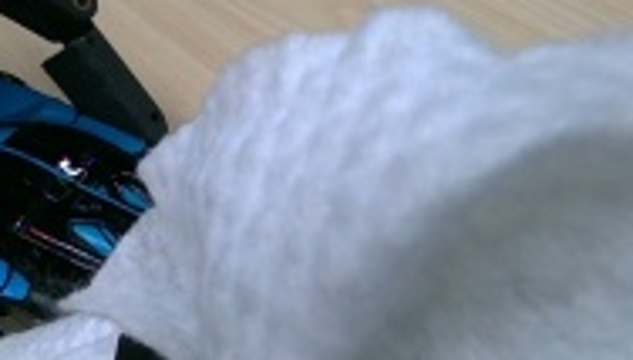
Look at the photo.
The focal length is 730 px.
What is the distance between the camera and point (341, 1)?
~0.297 meters.
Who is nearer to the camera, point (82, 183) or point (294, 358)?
Point (294, 358).
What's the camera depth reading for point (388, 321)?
~0.063 meters.
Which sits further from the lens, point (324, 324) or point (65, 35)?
Point (65, 35).
